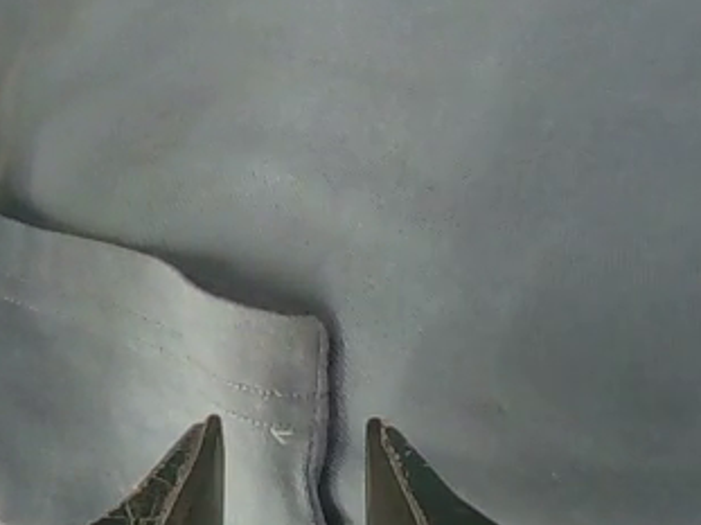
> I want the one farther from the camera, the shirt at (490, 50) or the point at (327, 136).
My answer is the point at (327, 136).
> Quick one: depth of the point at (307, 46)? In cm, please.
18.2 centimeters, roughly.
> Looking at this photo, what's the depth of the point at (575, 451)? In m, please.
Estimated at 0.147 meters.
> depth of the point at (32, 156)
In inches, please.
10.0 inches.
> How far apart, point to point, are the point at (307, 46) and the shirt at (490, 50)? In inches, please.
Close to 1.7 inches.
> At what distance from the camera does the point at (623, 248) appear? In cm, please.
Estimated at 14.1 centimeters.
